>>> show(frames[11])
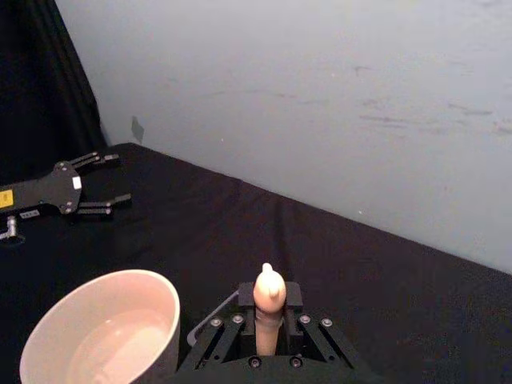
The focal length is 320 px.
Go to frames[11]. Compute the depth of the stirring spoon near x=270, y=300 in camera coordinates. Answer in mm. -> 142
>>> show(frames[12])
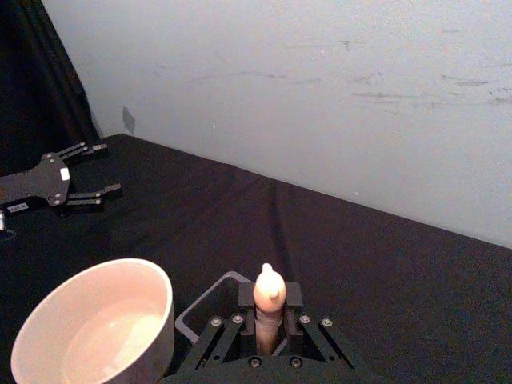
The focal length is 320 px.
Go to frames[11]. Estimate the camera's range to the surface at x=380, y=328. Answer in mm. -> 319
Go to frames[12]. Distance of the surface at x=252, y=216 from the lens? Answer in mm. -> 466
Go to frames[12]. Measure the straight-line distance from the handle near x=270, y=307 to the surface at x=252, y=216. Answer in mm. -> 324
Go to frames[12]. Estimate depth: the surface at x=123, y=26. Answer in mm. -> 623
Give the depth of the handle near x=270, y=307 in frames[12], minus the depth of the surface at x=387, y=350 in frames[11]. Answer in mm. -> -156
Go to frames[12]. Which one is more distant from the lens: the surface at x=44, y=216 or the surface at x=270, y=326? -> surface at x=44, y=216
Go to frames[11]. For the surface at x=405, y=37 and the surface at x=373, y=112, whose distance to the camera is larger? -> surface at x=373, y=112
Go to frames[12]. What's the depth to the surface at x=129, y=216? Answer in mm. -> 518
